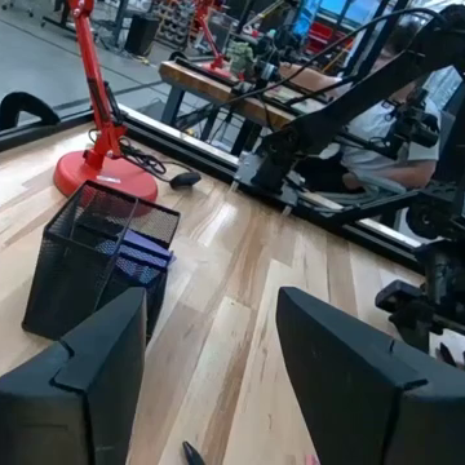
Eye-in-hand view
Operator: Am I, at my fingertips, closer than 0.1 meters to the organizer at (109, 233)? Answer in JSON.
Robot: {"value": false}
